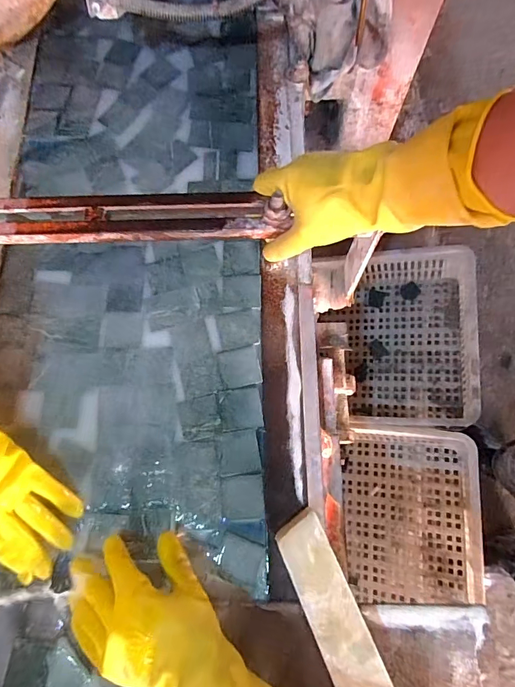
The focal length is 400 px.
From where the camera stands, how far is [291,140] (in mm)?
571

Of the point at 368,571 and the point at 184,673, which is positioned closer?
the point at 184,673

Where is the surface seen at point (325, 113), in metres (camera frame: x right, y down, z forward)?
(0.153, -0.527, 0.936)

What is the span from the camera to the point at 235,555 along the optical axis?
430 millimetres

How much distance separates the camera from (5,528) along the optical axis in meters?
0.394

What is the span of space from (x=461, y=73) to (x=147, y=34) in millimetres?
1412

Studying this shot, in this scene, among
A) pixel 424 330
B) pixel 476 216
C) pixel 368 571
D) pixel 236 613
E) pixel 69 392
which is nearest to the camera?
pixel 476 216

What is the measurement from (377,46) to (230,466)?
67.7 centimetres

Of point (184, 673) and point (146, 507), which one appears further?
point (146, 507)

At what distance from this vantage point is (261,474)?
455 mm

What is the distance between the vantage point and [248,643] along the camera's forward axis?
0.397 m

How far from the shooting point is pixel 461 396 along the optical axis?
0.940 meters

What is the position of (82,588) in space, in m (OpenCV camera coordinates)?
(-0.171, 0.239, 0.374)

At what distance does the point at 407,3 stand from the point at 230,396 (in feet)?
2.202

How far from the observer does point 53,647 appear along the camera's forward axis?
1.274ft

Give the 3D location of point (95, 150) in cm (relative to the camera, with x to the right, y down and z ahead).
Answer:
(-23.0, -27.1, 55.8)

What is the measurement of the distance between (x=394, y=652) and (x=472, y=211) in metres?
0.416

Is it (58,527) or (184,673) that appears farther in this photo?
(58,527)

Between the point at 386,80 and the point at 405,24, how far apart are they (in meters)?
0.106

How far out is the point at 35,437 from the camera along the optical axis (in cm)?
45.3

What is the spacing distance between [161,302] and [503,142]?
37.7 centimetres

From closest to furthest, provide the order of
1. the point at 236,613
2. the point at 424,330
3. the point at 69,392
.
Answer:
1. the point at 236,613
2. the point at 69,392
3. the point at 424,330

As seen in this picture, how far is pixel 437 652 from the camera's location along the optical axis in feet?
1.307
